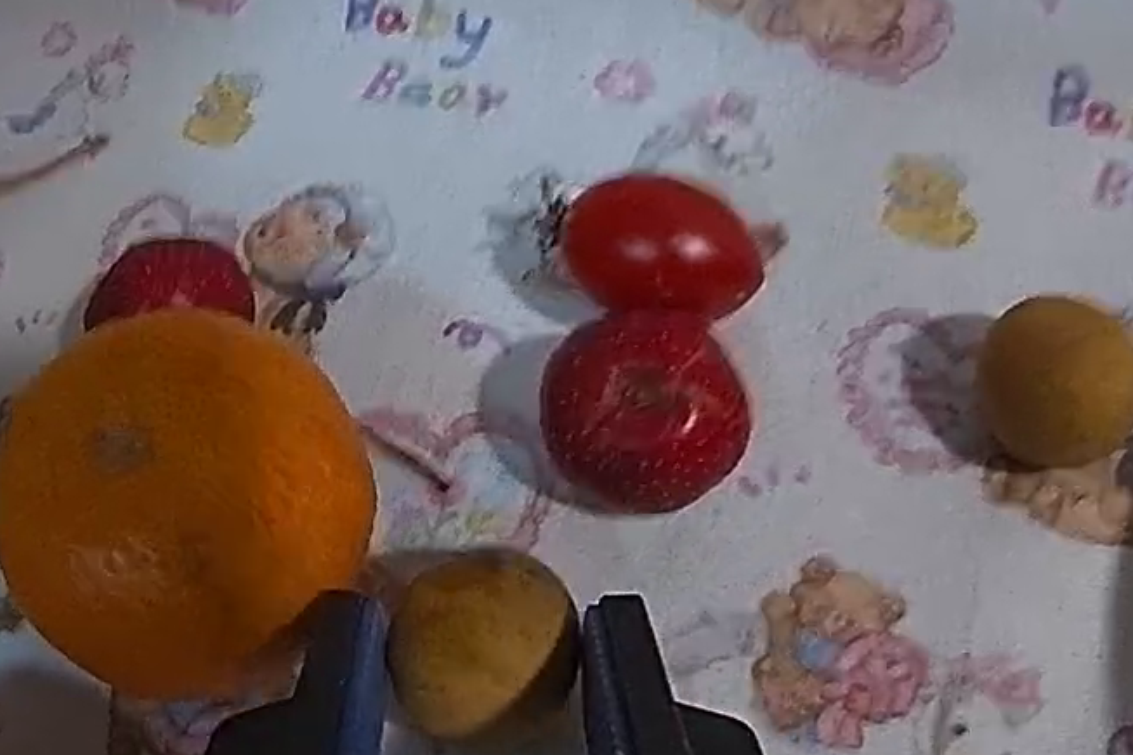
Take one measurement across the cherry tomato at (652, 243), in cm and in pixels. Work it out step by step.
True size ≈ 2.9 cm
Edges: (559, 231), (764, 259)
Size in pixels = sqrt((764 - 559)^2 + (259 - 231)^2) = 207 px
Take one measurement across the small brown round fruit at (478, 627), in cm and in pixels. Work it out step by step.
True size ≈ 2.1 cm
Edges: (463, 549), (498, 726)
Size in pixels = sqrt((498 - 463)^2 + (726 - 549)^2) = 180 px
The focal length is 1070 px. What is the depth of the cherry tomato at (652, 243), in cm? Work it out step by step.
Distance from the camera = focal length * true size / size in pixels = 1070 * 2.9 / 207 = 15.0 cm
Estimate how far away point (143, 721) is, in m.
0.14
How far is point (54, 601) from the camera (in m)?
0.12
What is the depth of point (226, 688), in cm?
12.4
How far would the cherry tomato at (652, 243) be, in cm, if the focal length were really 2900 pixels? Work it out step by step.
Distance from the camera = focal length * true size / size in pixels = 2900 * 2.9 / 207 = 40.6 cm
